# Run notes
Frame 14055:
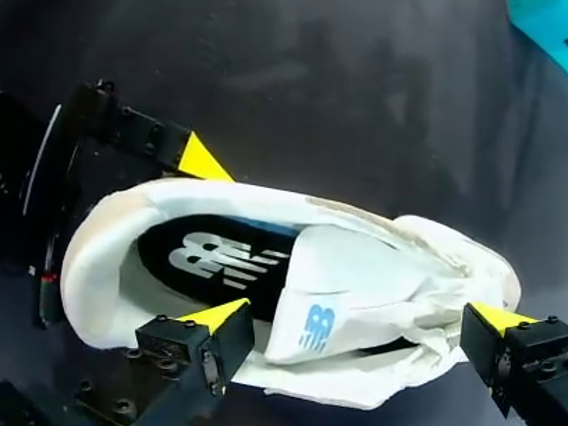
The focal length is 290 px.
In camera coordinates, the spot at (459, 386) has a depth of 9.3 in.
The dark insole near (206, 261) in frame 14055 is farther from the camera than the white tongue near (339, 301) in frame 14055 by 1.3 in.
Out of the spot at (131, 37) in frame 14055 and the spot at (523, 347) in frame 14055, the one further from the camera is the spot at (131, 37) in frame 14055.
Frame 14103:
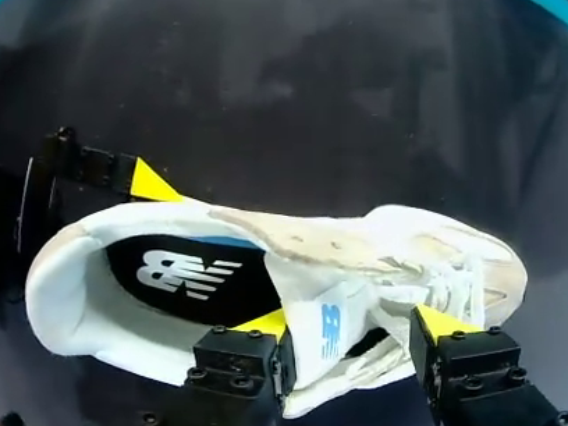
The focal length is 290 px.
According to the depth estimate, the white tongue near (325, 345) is 4.2 in from the camera.
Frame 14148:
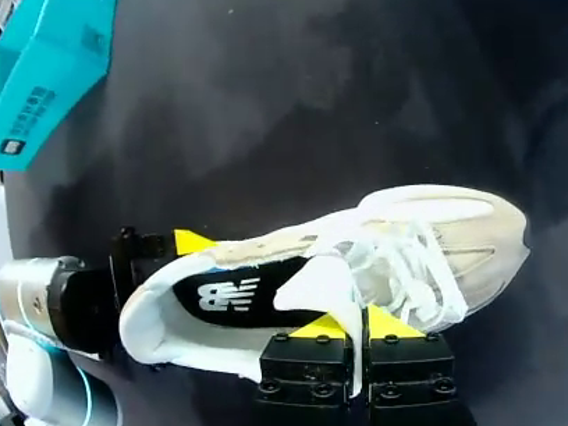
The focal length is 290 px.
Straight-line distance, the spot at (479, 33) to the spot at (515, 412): 15.3 in.
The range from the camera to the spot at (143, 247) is 9.5 in.
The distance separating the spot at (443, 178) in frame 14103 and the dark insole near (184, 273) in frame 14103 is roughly 7.6 in.
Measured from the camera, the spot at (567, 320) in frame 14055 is 10.9 in away.
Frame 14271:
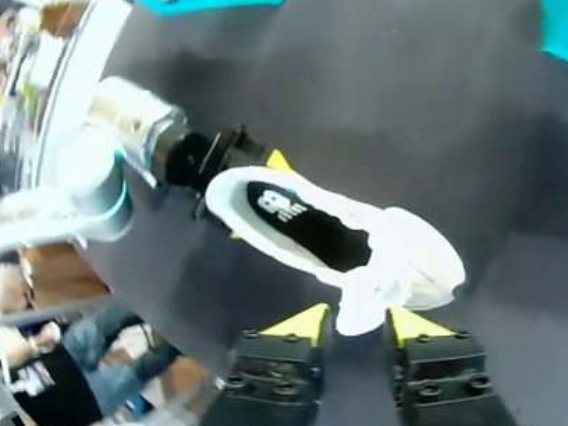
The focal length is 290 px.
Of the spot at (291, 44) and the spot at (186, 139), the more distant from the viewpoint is the spot at (291, 44).
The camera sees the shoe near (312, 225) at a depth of 13.2 in.
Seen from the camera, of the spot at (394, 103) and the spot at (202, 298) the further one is the spot at (202, 298).
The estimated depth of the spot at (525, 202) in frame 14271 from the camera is 10.0 in.
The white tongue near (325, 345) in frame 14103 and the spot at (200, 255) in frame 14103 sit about 3.1 in from each other.
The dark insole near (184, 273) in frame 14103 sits 6.0 in from the camera.
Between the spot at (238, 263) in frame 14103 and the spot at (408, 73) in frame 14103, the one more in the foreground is the spot at (238, 263) in frame 14103.
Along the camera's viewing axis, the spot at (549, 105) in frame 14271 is 9.1 in out.
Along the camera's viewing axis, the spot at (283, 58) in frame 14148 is 9.4 in out.
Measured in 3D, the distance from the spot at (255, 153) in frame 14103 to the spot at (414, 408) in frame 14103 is 10.1 in.
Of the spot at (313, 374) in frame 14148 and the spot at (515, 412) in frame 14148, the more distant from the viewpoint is the spot at (515, 412) in frame 14148.
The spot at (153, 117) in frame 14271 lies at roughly 14.3 in from the camera.
